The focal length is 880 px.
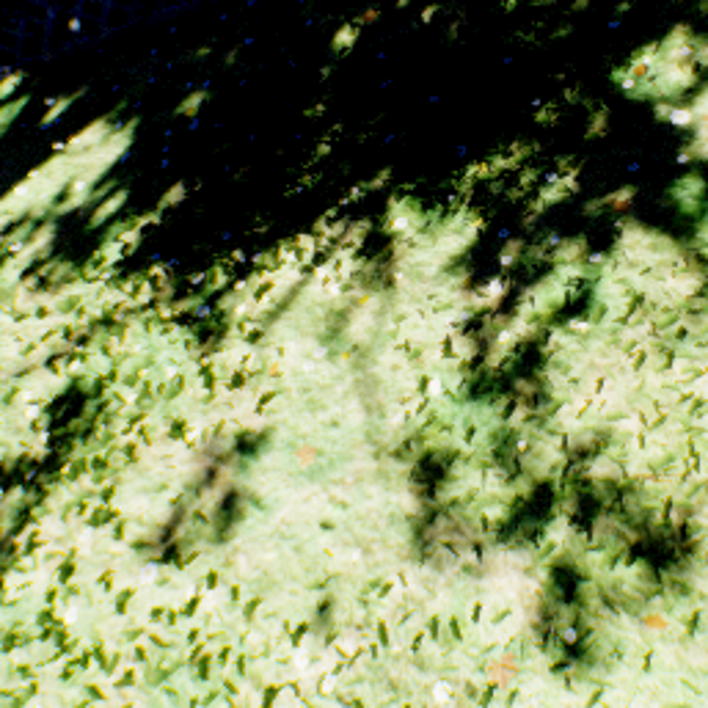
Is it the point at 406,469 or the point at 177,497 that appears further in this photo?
the point at 177,497

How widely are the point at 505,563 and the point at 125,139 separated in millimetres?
4760

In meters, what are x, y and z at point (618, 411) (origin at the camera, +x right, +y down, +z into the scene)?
(1.31, 0.27, 4.29)

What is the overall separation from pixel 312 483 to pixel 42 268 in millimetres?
3100

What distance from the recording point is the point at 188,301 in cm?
608

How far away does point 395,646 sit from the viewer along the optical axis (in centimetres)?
433

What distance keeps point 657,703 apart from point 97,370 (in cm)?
396

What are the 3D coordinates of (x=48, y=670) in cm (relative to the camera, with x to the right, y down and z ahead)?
(-148, 153, 517)

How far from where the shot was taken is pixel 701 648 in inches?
148

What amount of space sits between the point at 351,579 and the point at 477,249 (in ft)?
6.35

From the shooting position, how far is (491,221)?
5251 millimetres

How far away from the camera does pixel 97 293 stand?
21.2ft

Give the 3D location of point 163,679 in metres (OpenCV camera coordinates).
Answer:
(-0.86, 1.52, 4.89)

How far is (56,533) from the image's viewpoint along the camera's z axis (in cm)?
566

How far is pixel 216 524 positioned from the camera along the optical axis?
5.18 metres

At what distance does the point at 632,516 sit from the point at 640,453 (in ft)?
0.99

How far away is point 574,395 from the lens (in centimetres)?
451

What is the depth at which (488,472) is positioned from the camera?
4.55 metres

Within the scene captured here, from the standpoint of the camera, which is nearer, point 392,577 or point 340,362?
point 392,577

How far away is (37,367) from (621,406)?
3.97 meters
